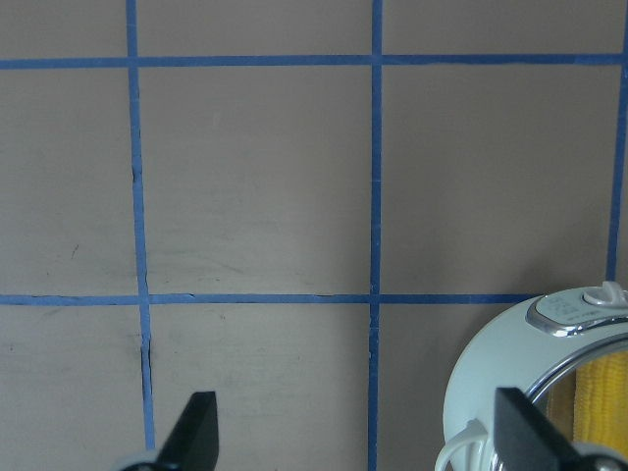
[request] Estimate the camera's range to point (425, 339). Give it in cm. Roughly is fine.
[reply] 47
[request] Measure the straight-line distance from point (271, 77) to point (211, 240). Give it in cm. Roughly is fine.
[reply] 17
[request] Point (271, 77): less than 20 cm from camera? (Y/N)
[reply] N
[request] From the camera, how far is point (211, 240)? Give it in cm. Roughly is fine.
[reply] 46
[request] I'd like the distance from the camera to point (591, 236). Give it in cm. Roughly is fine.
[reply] 46
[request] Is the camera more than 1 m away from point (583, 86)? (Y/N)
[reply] N
